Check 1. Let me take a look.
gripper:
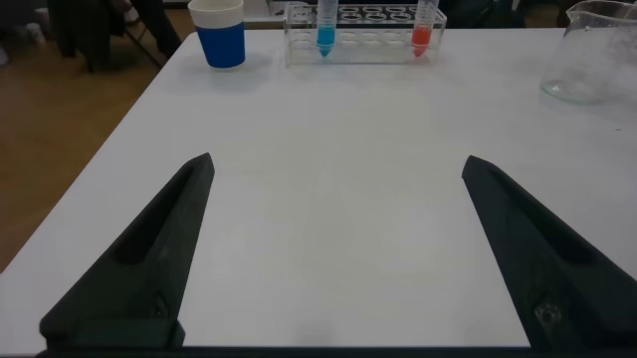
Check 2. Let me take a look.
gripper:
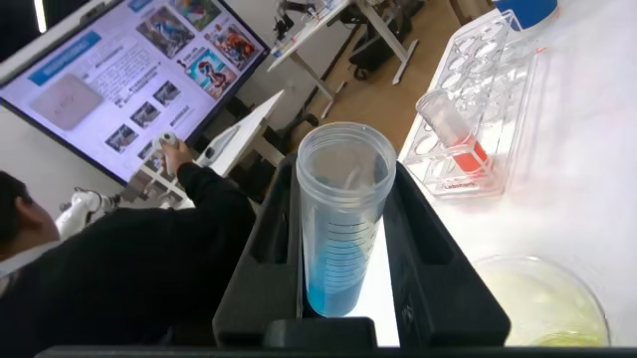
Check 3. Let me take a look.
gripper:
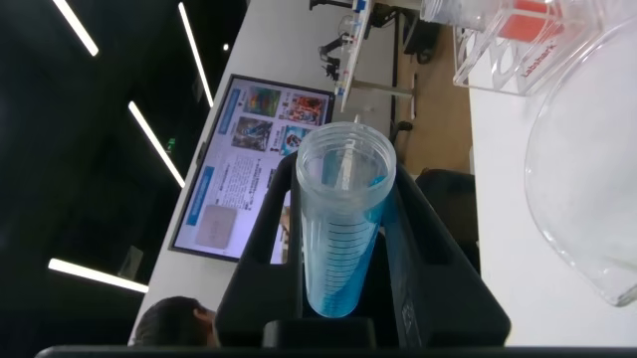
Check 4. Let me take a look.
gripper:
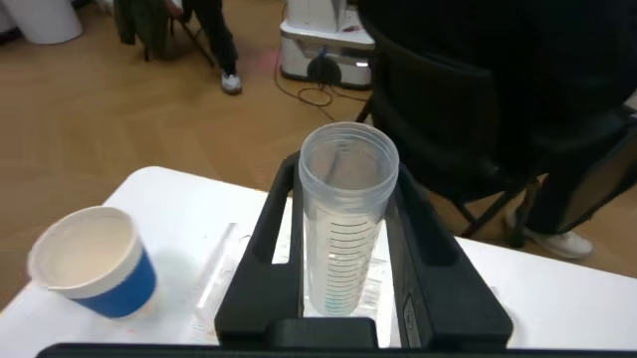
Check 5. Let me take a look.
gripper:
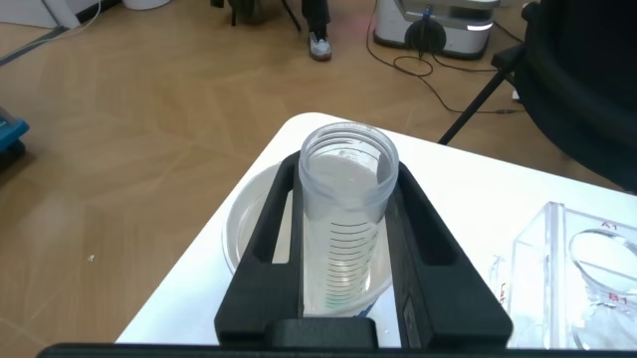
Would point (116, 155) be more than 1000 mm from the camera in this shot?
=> yes
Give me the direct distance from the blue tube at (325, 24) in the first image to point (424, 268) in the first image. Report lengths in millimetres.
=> 375 mm
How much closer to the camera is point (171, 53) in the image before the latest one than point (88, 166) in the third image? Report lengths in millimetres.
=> 1725 mm
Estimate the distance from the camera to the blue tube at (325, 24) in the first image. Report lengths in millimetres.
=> 470 mm
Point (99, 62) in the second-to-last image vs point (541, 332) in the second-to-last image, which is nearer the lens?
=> point (541, 332) in the second-to-last image
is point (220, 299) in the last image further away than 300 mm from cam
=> no
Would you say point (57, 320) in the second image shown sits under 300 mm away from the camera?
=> no
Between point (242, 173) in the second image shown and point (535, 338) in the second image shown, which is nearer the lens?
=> point (535, 338) in the second image shown
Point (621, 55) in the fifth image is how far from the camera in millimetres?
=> 545 mm
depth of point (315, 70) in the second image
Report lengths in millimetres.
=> 4147 mm
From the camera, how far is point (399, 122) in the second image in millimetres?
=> 2076 mm
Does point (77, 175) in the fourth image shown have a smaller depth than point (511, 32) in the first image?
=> no
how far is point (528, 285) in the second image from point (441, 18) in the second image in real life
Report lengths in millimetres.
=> 2953 mm
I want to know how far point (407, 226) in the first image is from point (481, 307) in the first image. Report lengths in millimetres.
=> 82 mm
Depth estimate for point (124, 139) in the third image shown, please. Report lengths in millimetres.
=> 4216 mm
